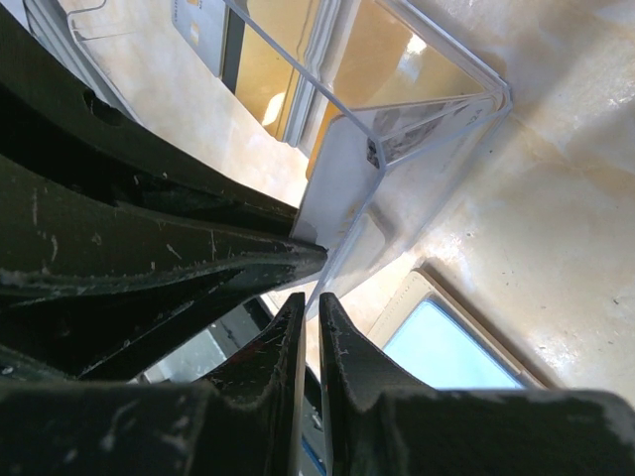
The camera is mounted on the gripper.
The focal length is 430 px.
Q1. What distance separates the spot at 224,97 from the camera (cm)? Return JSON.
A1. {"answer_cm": 25.8}

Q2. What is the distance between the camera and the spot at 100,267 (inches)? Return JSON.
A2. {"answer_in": 2.9}

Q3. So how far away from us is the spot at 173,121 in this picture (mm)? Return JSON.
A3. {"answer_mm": 331}

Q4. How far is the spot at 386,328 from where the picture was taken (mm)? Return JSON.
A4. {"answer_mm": 227}

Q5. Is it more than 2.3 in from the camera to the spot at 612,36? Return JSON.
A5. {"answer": true}

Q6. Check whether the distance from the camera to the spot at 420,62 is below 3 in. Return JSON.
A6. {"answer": false}

